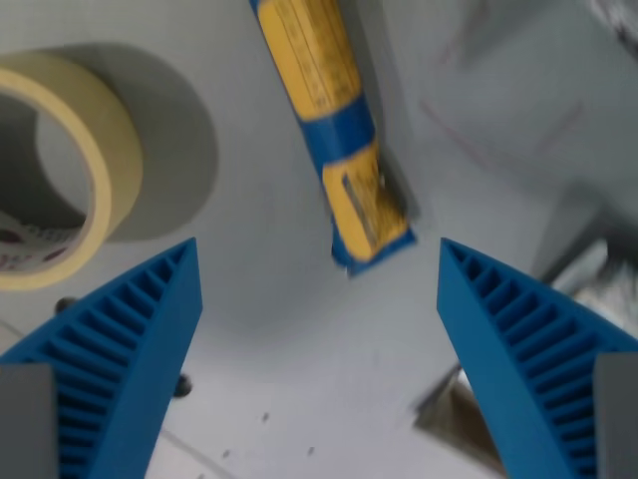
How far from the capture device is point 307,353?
0.339 m

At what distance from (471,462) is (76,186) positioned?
27.4cm

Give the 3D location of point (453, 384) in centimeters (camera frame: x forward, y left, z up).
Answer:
(34.2, -7.4, -7.8)

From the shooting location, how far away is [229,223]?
30.8 cm

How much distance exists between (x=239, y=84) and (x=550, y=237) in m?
0.173

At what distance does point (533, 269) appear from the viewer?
31.8 cm

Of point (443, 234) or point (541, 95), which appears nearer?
point (541, 95)

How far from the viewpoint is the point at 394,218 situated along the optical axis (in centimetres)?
28.1

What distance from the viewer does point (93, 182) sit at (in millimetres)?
249

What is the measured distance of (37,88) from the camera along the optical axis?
0.235 m

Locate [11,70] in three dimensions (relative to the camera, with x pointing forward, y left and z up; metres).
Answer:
(0.235, 0.120, 0.068)

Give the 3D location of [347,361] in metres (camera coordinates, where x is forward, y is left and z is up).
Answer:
(0.341, -0.014, -0.065)

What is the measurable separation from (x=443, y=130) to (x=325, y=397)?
0.165m

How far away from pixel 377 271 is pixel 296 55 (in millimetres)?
123

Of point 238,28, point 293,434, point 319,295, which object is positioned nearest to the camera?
point 238,28

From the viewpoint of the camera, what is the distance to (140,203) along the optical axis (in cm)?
30.5

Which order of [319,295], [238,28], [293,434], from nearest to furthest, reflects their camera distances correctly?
[238,28] → [319,295] → [293,434]

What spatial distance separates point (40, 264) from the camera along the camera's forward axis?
26.7 cm

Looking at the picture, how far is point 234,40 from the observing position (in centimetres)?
27.4

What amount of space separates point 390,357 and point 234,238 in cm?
11.1

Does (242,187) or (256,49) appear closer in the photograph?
(256,49)

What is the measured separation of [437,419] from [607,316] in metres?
0.111

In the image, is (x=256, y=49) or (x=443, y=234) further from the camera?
(x=443, y=234)
